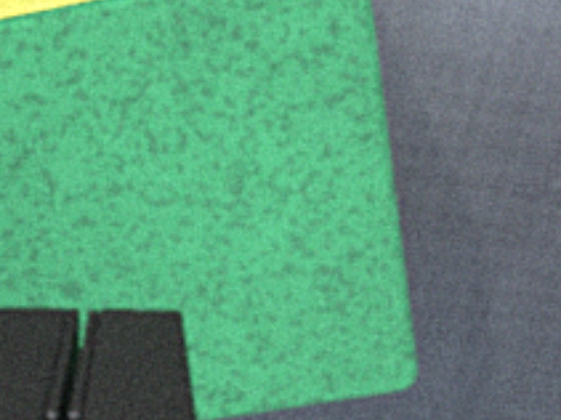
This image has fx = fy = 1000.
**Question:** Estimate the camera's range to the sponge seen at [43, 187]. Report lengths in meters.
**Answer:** 0.146 meters.

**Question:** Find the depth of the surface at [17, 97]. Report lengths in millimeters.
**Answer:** 140 millimeters.

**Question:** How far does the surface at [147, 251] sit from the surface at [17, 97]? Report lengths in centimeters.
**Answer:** 3.0 centimeters.

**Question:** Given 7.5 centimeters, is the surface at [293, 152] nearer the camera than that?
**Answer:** No.

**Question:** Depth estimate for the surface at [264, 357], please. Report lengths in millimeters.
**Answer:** 160 millimeters.

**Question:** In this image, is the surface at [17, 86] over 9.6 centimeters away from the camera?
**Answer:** Yes.

